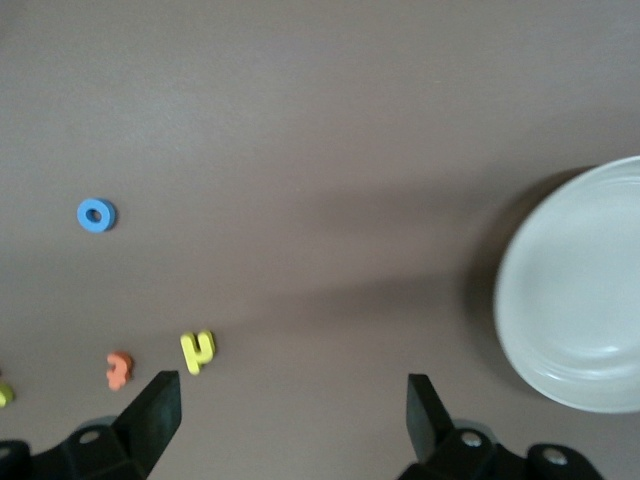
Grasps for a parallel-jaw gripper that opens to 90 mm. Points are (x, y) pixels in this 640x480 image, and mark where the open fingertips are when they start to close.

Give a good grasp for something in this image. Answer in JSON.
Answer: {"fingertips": [[175, 351], [228, 347]]}

